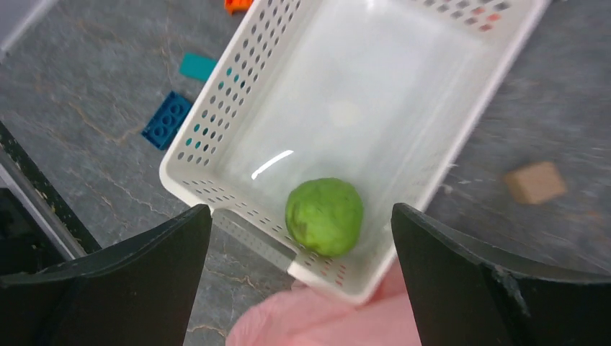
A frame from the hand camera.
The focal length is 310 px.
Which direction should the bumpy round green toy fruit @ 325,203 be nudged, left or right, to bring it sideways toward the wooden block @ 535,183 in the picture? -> right
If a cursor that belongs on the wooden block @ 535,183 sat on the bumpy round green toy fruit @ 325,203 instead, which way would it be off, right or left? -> left
